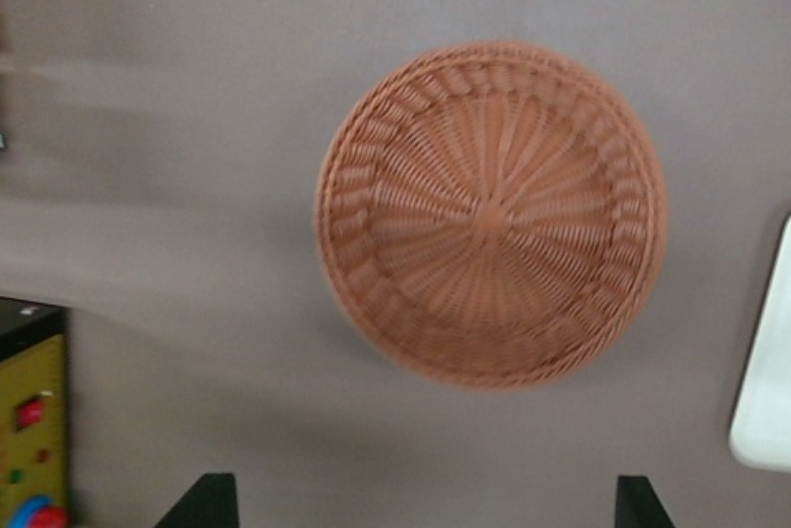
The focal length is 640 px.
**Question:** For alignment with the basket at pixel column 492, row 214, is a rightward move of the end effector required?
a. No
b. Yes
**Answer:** b

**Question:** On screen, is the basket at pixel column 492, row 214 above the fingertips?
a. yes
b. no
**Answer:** a

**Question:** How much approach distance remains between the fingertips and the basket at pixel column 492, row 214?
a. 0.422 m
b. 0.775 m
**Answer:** a

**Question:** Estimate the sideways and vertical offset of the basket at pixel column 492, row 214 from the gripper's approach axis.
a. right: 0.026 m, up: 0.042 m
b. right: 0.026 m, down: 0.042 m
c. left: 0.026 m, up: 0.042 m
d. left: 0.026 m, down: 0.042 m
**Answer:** a

